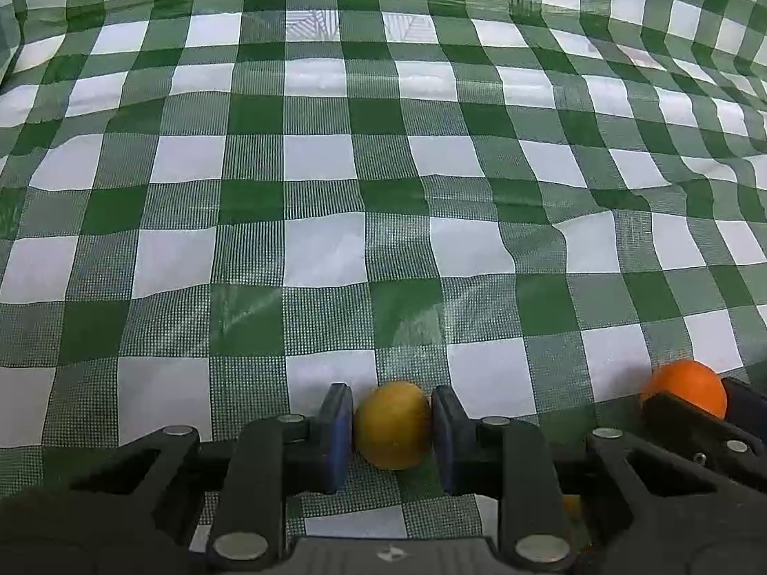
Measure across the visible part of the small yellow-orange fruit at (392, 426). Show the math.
Physical size ≈ 2.8 cm
Edge pixels: (392, 381), (392, 472)
Size in pixels = 472 - 381 = 91 px
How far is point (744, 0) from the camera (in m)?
0.329
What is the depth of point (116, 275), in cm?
17.7
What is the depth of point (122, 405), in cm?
15.2
